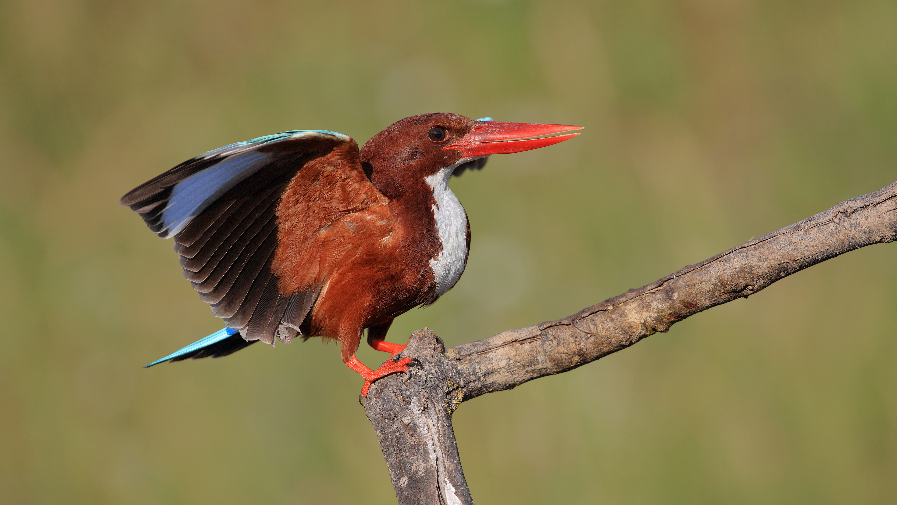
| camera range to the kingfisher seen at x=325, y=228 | 30 centimetres |
